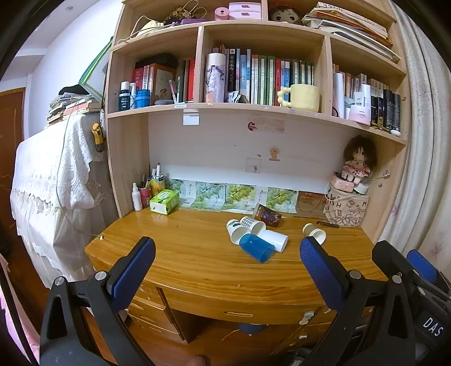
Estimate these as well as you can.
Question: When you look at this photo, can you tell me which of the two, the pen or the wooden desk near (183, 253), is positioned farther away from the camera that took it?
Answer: the pen

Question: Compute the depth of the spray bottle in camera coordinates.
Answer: 72.4 centimeters

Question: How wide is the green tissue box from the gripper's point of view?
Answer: 13.8 centimeters

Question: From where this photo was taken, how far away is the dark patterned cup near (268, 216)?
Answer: 66.2 centimeters

